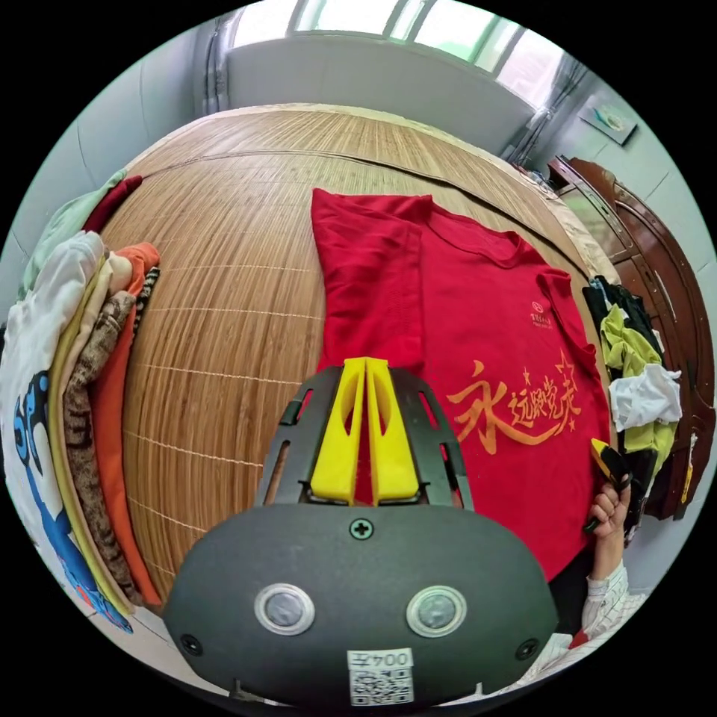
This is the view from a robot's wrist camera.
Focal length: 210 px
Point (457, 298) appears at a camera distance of 284 millimetres.
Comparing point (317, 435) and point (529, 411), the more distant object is point (529, 411).
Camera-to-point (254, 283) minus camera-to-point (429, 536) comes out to 184 millimetres.
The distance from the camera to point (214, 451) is 167 millimetres.
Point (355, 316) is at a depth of 221 millimetres.
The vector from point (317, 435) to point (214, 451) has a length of 165 millimetres.
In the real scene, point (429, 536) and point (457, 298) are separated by 307 millimetres, point to point.
